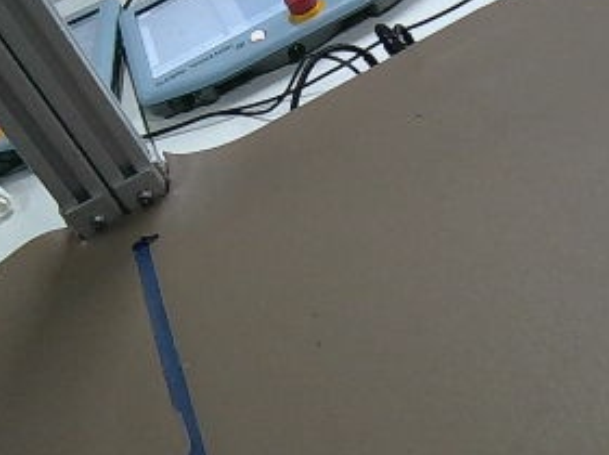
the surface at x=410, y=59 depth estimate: 65.3 centimetres
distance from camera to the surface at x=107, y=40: 105.1 centimetres
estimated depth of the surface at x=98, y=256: 63.2 centimetres
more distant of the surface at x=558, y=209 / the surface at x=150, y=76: the surface at x=150, y=76
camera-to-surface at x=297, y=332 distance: 50.8 centimetres
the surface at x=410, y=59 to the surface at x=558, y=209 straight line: 19.7 centimetres
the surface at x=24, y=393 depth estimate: 56.3 centimetres
